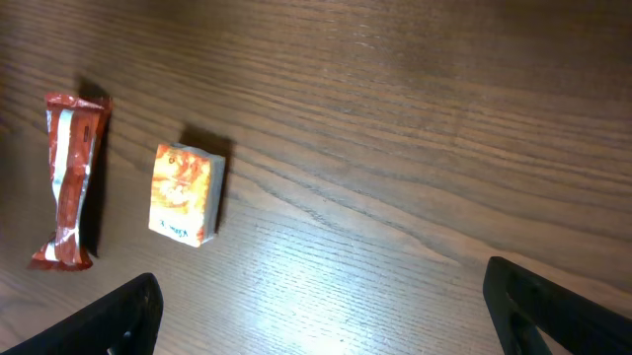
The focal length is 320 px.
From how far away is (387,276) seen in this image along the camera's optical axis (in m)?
0.249

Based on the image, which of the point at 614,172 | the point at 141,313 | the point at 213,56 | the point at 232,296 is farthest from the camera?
the point at 232,296

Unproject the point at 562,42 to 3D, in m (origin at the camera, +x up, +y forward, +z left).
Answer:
(0.084, 0.200, -0.158)

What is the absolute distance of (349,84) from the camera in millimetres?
238

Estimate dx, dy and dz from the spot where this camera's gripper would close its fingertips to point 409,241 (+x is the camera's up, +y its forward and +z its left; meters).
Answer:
(-0.014, 0.147, -0.073)

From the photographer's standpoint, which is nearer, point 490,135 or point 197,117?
point 490,135

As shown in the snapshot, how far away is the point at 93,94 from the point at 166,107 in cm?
8.2

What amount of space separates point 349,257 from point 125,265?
225 millimetres

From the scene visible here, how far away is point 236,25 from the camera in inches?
10.01

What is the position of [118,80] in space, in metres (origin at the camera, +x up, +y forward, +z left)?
(0.087, 0.289, 0.177)

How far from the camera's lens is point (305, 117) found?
0.819ft

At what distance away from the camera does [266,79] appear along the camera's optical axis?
25.4 centimetres

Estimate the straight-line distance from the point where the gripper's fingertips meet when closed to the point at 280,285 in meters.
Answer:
0.191

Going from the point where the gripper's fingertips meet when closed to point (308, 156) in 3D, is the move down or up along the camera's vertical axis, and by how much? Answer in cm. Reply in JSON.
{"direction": "up", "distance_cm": 5.1}

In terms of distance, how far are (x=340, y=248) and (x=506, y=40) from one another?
7.34 inches

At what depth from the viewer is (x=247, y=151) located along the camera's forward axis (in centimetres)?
26.6

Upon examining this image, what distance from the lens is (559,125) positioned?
0.207 metres

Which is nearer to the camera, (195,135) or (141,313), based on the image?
(141,313)

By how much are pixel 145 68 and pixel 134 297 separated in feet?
0.840

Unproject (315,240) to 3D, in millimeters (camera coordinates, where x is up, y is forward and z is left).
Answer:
(-52, 261, -2)

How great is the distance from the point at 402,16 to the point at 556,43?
9.9cm

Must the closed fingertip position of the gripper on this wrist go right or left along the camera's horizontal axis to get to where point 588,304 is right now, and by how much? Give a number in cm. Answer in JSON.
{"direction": "right", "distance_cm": 5.7}

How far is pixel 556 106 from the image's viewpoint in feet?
0.675

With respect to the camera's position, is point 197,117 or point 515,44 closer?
point 515,44

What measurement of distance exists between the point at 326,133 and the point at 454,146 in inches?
3.66

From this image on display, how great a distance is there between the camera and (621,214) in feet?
0.670

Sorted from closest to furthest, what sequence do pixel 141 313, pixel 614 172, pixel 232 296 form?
pixel 141 313, pixel 614 172, pixel 232 296
